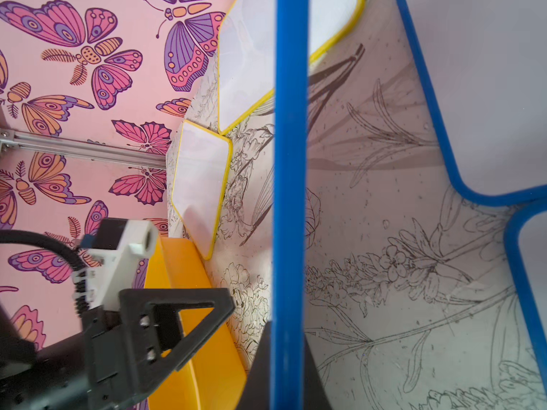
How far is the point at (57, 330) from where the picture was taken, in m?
0.57 metres
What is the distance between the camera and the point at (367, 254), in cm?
19 centimetres
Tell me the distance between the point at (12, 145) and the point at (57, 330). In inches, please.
17 inches
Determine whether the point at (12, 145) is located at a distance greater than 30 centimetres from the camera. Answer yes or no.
Yes
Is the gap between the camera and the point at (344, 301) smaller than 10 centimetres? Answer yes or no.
No
